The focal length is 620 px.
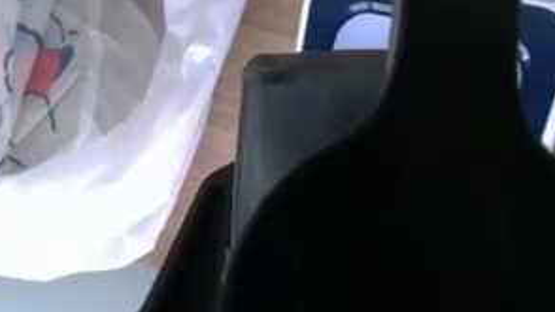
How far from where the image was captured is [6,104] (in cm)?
36.4

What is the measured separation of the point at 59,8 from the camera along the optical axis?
35.2cm

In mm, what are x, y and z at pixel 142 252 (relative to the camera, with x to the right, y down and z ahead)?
(-73, 52, 329)

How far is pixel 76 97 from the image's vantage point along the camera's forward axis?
1.182 ft

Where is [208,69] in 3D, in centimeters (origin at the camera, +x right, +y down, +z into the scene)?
(-3.2, -4.0, 29.1)

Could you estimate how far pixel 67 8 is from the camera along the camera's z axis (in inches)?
13.89

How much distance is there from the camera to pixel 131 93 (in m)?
0.351

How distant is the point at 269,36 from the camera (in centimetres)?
30.0

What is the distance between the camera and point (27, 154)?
0.375 metres

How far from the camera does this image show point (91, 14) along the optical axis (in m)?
0.354

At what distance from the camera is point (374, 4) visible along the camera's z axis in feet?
0.792

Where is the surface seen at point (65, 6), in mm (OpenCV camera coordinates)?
(-118, -82, 353)
